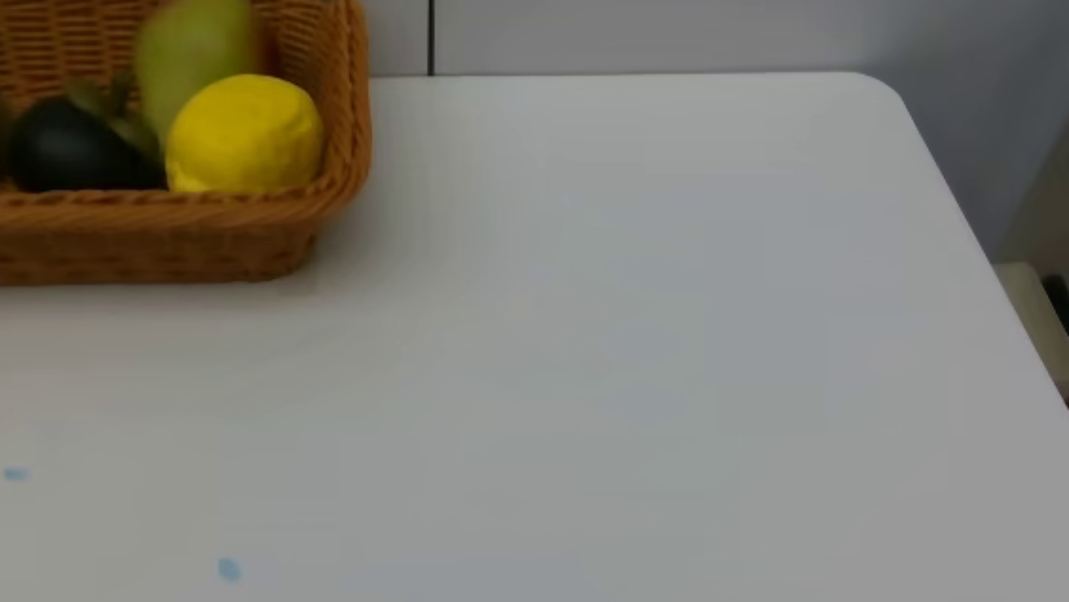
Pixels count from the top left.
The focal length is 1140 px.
> If the pear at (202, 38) were pushed to the right in the image, would it end up nearer the photo's centre?
Yes.
> If this photo were mirrored side-to-side, on which side of centre would the pear be: right or left?
Right.
